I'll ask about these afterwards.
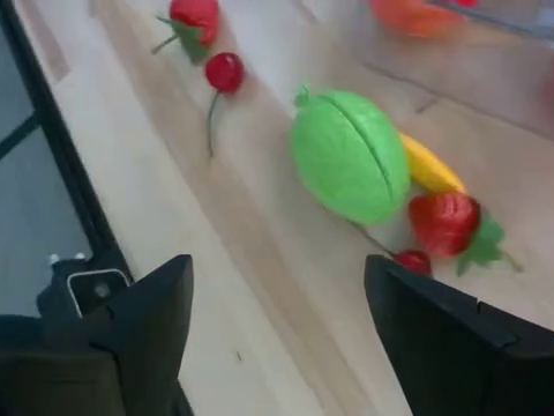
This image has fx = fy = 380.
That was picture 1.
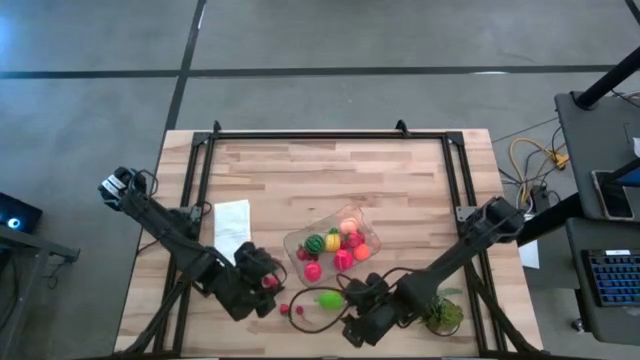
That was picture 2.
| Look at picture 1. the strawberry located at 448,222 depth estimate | 169mm. |
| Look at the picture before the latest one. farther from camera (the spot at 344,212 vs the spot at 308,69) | The spot at 308,69. |
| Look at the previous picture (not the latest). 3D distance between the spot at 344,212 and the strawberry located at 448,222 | 45mm. |
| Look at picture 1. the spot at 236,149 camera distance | 232mm. |
